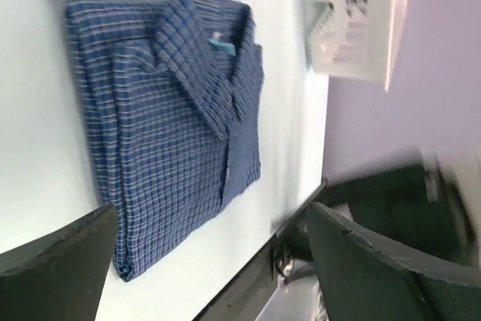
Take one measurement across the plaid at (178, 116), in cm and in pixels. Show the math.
Physical span ≈ 19.9 cm
Endpoints: (156, 2), (200, 225)
Span in the image = √((200 - 156)² + (225 - 2)²) = 227 px
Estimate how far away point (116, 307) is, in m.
0.275
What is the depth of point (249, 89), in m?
0.350
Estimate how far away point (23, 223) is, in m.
0.196
